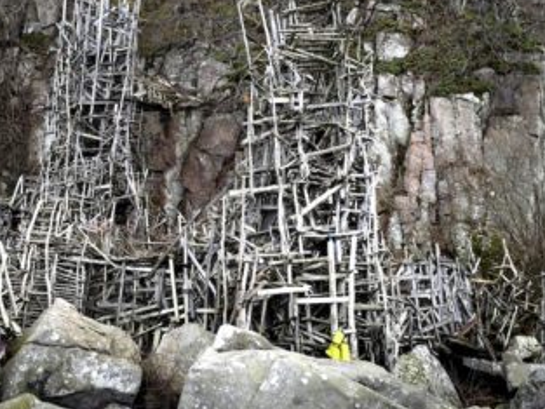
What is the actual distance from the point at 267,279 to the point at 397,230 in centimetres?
970

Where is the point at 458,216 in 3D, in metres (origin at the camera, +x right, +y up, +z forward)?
(4.60, -0.30, 22.58)

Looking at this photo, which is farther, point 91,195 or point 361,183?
point 91,195

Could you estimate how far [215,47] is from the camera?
1060 inches

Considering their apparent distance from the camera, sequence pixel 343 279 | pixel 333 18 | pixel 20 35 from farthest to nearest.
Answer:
1. pixel 20 35
2. pixel 333 18
3. pixel 343 279

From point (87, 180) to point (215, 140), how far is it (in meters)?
4.30

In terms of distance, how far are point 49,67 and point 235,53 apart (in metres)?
6.21

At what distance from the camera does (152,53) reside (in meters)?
27.0

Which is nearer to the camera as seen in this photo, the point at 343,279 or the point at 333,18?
the point at 343,279

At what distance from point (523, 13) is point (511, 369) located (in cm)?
1669

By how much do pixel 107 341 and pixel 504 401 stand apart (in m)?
6.31

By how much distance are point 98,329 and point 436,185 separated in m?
13.1

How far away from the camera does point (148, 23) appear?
28.6m

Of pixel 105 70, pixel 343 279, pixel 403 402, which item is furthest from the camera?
pixel 105 70

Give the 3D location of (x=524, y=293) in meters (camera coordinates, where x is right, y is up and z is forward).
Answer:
(4.67, -1.65, 17.01)

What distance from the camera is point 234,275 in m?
13.0

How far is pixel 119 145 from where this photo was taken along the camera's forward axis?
75.8ft

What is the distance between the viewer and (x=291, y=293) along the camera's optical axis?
12.7 m

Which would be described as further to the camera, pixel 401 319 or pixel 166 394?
pixel 401 319

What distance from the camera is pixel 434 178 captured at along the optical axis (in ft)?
75.3

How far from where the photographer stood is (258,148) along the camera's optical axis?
53.4ft

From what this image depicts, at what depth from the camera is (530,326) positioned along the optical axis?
665 inches

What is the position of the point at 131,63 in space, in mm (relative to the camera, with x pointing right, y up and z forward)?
(-3822, 3823, 23778)
